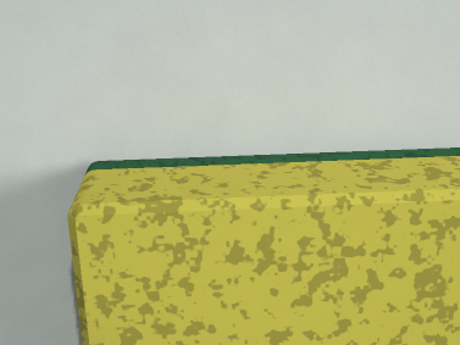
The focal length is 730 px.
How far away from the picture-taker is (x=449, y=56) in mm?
183

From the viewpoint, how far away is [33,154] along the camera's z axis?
0.187 meters

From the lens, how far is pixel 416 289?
0.167 metres

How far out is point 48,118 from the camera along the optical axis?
18.5cm

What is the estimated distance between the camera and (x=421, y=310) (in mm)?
169

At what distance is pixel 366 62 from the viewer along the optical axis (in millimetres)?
183

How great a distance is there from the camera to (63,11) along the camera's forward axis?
17.6 centimetres

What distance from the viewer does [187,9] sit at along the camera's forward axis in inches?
6.97

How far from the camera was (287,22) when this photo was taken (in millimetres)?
179
